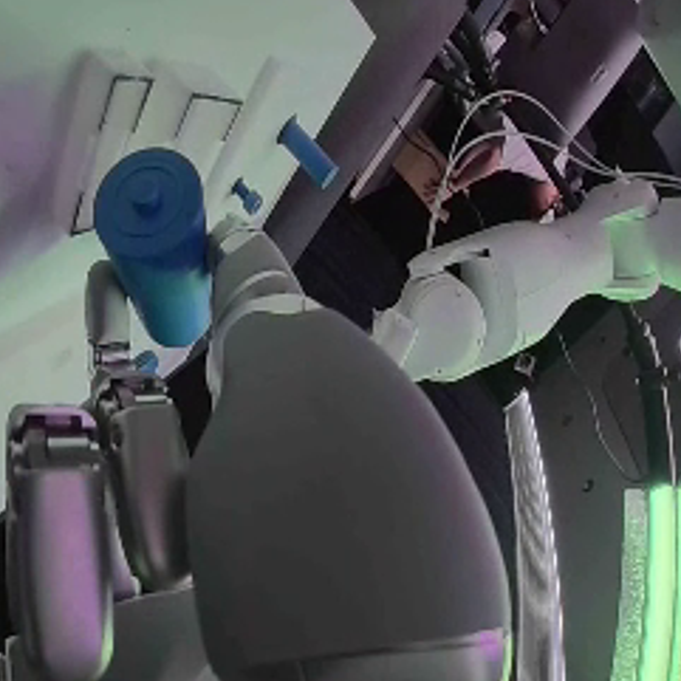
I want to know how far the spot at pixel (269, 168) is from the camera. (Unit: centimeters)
28.0 centimeters.

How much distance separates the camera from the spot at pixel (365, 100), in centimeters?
42.7 centimeters.

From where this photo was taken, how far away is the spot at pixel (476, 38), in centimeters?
67.2 centimeters.

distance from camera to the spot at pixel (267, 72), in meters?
0.189 meters.

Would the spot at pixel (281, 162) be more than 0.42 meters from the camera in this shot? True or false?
False.

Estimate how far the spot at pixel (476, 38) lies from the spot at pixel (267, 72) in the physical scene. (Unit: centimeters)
67.6 centimeters.

